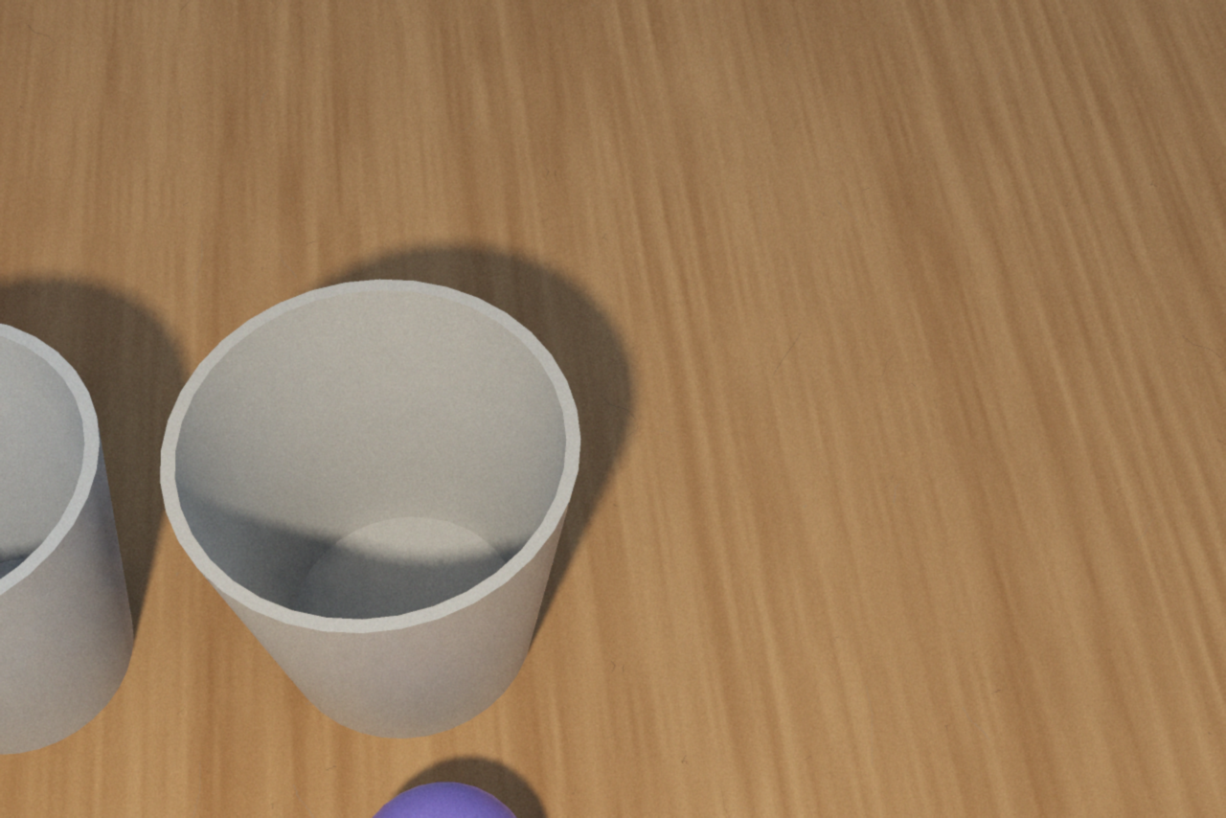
<question>Can you estimate how wide the cup located at 378,495 actually is? Give it in cm. A rough figure will do. Answer in JSON.</question>
<answer>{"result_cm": 9}</answer>
